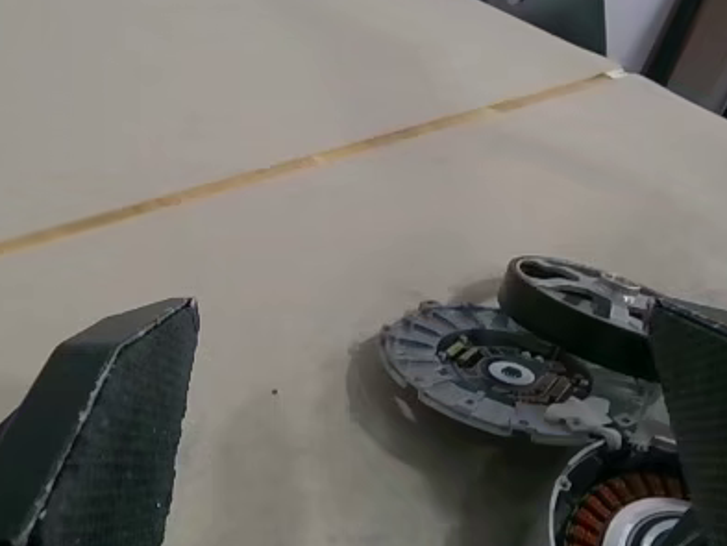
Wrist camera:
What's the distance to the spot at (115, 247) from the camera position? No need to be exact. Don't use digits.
Twenty-six centimetres

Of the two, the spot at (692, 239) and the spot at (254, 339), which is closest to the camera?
The spot at (254, 339)

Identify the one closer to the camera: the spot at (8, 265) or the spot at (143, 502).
The spot at (143, 502)

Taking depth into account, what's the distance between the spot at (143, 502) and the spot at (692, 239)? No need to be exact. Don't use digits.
Thirty-six centimetres

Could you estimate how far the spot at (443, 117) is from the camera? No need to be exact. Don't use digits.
Forty-three centimetres

